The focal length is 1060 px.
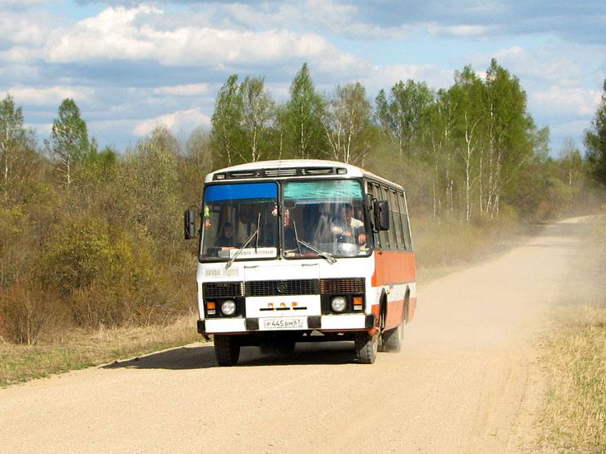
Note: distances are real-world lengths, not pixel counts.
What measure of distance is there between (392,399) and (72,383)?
465 cm

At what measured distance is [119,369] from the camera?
16264mm

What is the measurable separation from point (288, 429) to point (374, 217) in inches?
231

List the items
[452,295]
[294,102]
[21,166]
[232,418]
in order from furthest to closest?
1. [294,102]
2. [21,166]
3. [452,295]
4. [232,418]

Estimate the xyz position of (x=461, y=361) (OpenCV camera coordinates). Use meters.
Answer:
(2.45, 2.08, 16.48)

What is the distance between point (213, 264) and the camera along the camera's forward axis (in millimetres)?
15636

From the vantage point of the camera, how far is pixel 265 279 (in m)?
15.4

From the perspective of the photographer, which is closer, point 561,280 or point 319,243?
point 319,243

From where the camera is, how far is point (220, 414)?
1126cm

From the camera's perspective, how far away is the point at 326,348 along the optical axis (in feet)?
63.5

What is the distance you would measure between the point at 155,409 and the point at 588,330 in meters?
11.4

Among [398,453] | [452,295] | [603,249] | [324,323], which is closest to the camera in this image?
[398,453]

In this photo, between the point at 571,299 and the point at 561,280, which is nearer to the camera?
the point at 571,299

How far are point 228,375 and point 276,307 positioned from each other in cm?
123

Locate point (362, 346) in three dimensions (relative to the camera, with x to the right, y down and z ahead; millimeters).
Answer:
(892, 1795, 15973)

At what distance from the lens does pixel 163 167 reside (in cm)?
4025

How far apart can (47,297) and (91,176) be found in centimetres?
1574

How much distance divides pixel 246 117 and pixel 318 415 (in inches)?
2411

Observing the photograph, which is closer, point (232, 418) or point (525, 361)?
point (232, 418)

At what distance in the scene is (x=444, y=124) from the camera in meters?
77.3

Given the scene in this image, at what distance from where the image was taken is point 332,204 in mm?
15798

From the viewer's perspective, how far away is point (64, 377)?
15.4 metres

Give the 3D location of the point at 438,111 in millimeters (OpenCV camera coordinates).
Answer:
(10036, -8570, 78441)
